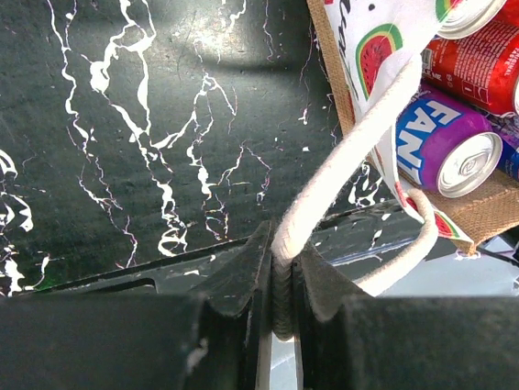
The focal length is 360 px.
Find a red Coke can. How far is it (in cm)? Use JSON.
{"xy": [508, 69], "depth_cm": 21.6}
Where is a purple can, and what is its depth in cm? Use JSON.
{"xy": [449, 147], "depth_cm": 23.5}
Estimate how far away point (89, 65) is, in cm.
22.6
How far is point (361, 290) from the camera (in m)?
0.08
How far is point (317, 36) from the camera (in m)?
0.27
